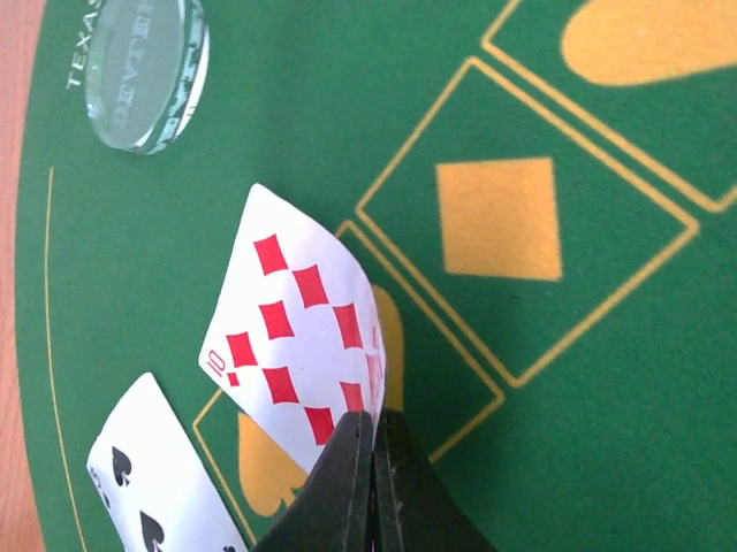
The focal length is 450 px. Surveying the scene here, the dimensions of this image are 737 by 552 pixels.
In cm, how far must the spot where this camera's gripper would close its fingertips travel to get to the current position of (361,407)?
1.1

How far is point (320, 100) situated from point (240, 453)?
4.03 inches

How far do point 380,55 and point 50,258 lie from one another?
182 mm

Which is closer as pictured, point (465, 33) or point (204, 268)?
point (465, 33)

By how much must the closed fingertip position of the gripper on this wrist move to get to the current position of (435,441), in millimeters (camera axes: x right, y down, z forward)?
(14, 1, 3)

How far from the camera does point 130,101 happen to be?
15.4 centimetres

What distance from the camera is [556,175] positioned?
0.09 metres

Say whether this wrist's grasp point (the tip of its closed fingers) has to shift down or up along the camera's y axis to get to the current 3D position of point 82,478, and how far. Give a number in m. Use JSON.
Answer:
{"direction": "down", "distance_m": 0.049}

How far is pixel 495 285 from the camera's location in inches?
3.60

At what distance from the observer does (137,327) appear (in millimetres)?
163

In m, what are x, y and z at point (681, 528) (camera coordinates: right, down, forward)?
(0.052, 0.042, 0.074)

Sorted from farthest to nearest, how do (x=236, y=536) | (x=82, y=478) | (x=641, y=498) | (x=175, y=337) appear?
(x=82, y=478)
(x=175, y=337)
(x=236, y=536)
(x=641, y=498)

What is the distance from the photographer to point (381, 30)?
0.353ft

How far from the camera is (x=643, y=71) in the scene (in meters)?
0.08

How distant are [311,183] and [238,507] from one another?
0.316 feet

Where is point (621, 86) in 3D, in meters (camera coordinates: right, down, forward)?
(0.046, -0.034, 0.080)

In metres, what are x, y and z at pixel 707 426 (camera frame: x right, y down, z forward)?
(0.055, 0.024, 0.072)

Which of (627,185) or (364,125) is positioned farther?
(364,125)

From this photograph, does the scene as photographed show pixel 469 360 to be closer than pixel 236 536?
Yes

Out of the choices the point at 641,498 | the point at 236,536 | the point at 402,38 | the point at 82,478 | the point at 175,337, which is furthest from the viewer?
the point at 82,478

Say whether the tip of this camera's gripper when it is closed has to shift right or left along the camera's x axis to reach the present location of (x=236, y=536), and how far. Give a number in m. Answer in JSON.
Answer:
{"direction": "left", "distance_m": 0.039}

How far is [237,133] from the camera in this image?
0.442 ft

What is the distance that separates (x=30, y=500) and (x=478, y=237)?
0.25 m

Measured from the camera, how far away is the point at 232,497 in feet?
0.44

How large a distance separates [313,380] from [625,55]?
0.10 meters

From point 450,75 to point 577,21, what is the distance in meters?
0.03

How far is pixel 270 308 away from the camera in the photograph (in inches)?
4.86
